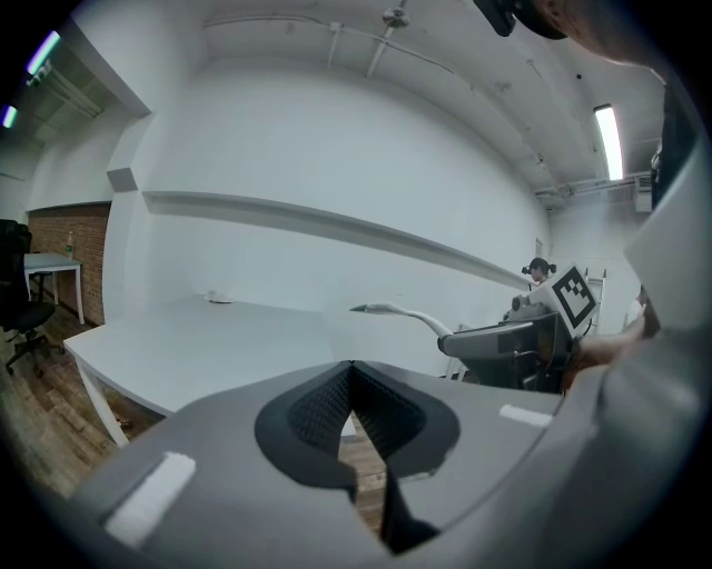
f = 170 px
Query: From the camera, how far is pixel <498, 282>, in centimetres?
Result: ~184.4 cm
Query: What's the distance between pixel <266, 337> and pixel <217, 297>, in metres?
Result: ~0.613 m
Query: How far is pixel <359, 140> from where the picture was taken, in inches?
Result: ~42.4 in
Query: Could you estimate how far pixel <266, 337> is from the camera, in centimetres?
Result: ~69.9 cm
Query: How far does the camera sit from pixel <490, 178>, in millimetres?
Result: ~1498 mm
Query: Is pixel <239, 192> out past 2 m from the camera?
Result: no
